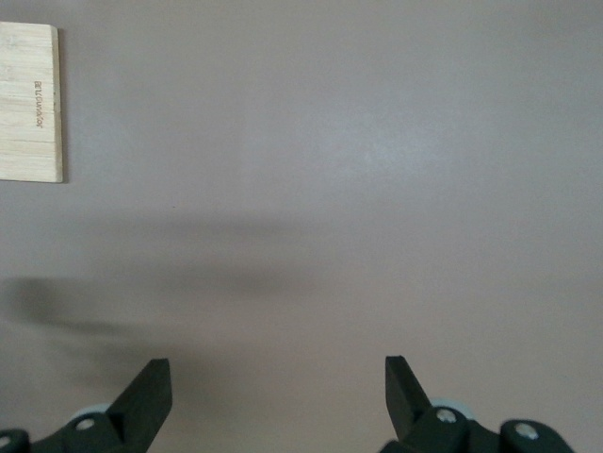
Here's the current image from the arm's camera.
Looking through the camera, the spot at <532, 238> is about 0.587 metres away.
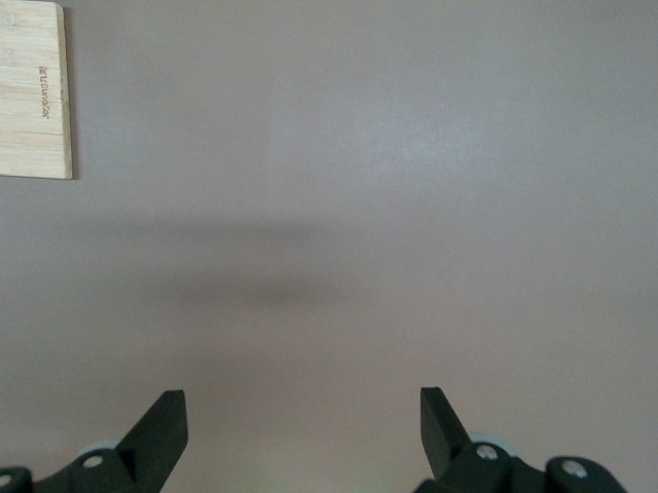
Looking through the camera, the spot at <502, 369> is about 0.628 metres away.
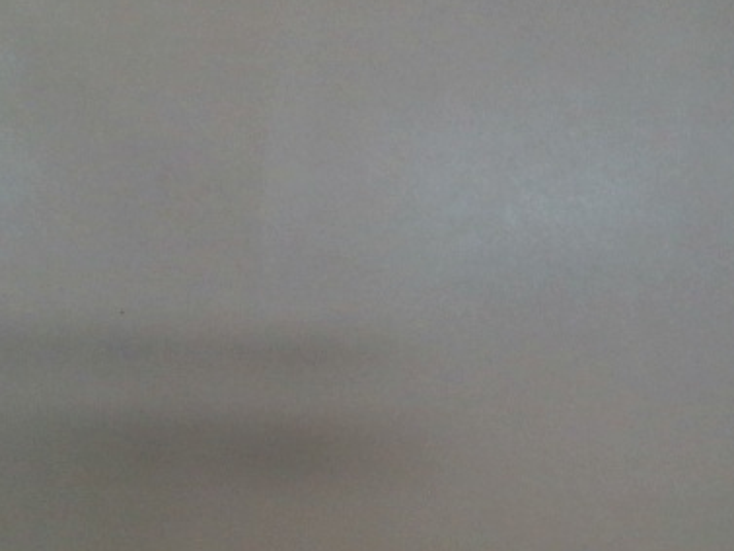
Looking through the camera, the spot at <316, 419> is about 0.616 metres away.
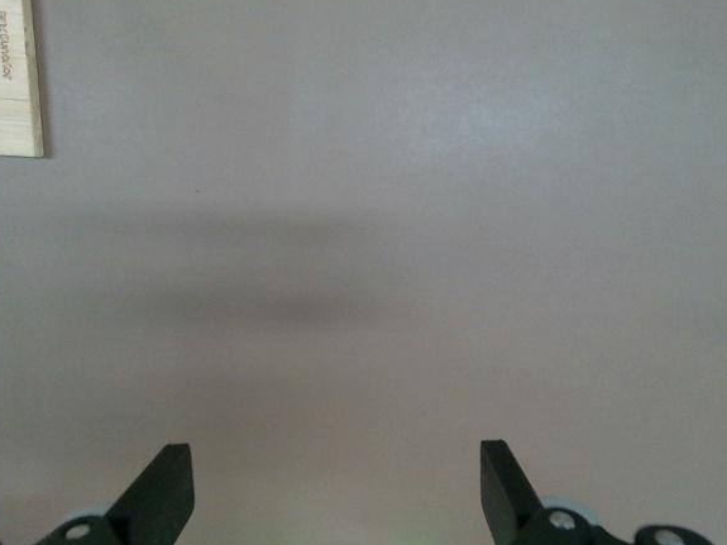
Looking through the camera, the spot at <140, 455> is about 0.672 metres away.
